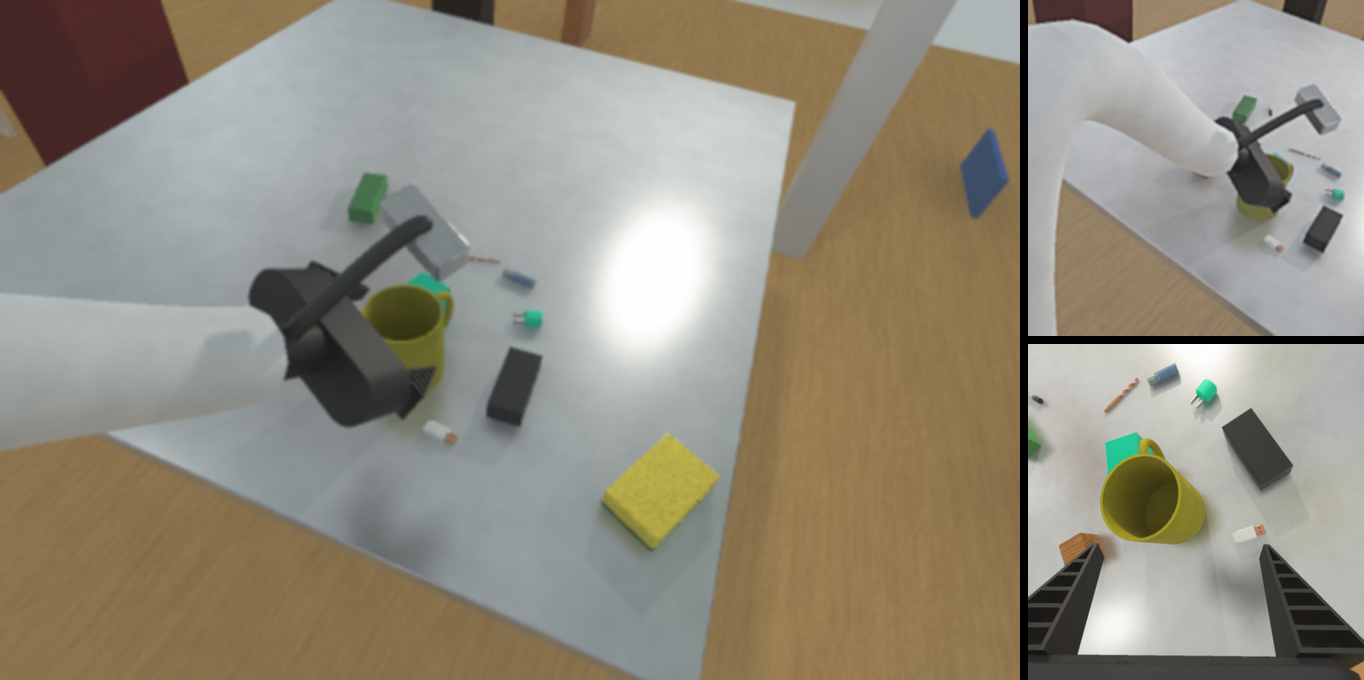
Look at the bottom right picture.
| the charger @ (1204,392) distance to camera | 13.0 in |
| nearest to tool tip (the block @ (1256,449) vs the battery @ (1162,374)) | the block |
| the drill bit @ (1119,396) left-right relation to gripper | left |
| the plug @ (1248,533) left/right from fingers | right 2.9 in |
